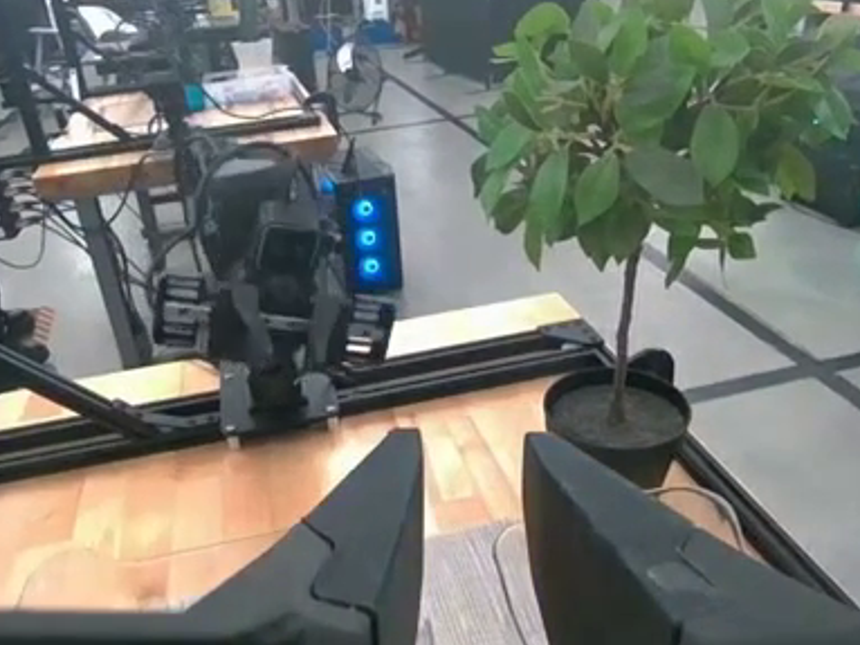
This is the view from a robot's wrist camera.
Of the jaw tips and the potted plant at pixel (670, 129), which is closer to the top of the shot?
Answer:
The potted plant at pixel (670, 129).
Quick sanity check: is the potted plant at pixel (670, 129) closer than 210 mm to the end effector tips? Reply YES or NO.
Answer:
NO.
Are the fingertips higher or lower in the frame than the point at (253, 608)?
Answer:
Higher.
